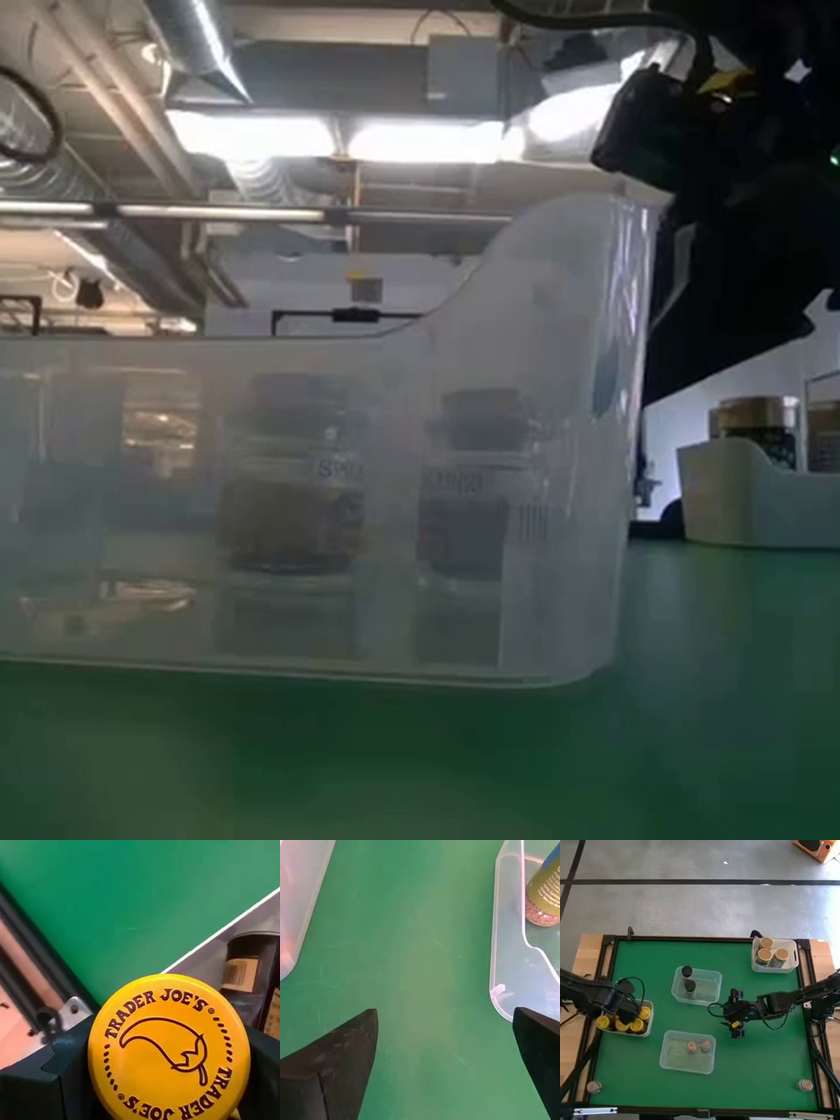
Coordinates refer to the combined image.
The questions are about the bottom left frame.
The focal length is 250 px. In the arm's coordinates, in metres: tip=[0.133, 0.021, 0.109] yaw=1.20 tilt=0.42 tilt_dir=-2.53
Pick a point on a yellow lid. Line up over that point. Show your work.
Yellow lid: at (168, 1049)
Going straight down, the gripper lands at: (189, 989)
Gap right in the image ~ 0.014 m, after correcting for the viewing angle (in raw pixels, the point is left of the landing spot)
Gap up in the image ~ 0.005 m, after correcting for the viewing angle (in raw pixels, the point is below the landing spot)
Image right, in the arm's axes = (cos(yaw), sin(yaw)) = (cos(1.20), sin(1.20)) = (0.362, 0.932)
Image up, in the arm's axes = (-sin(yaw), cos(yaw)) = (-0.932, 0.362)
Move = gap right * image right + gap up * image up = 0.014 * (0.362, 0.932) + 0.005 * (-0.932, 0.362) = (0.000, 0.015) m
New position = tip + move = (0.133, 0.021) + (0.000, 0.015) = (0.133, 0.036) m
Length of the move = sqrt(0.000**2 + 0.015**2) = 0.015 m
Lined up before moving (within 0.02 m)? 0.015 < 0.02, so yes
